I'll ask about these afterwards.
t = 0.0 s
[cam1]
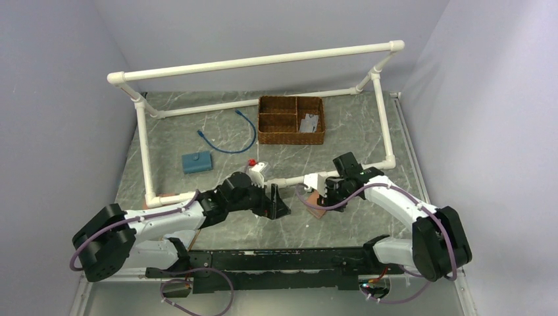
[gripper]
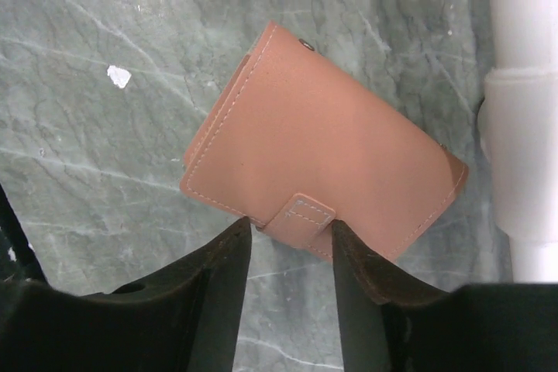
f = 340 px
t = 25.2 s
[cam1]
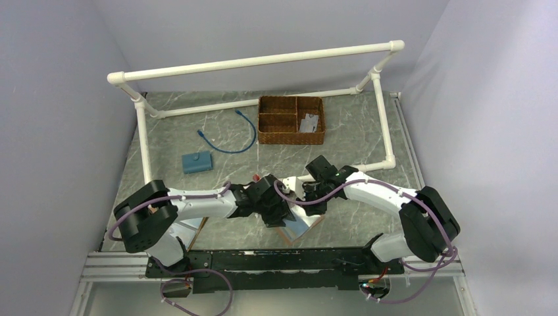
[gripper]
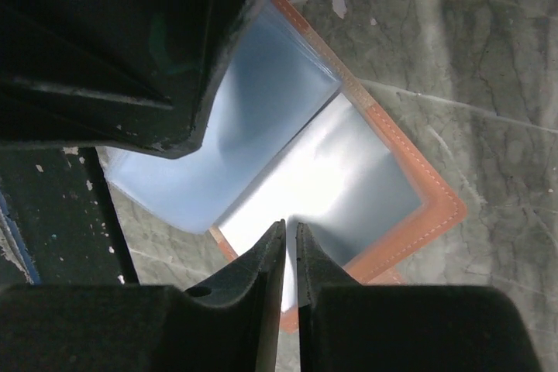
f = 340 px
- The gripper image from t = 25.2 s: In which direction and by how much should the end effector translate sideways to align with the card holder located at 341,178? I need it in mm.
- The left-right offset of the card holder located at 341,178 with respect to the end effector is 23 millimeters to the right.
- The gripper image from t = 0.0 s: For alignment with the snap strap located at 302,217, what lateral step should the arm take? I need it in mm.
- Relative to the jaws, the side-to-side position of the snap strap located at 302,217 is 5 millimeters to the right.
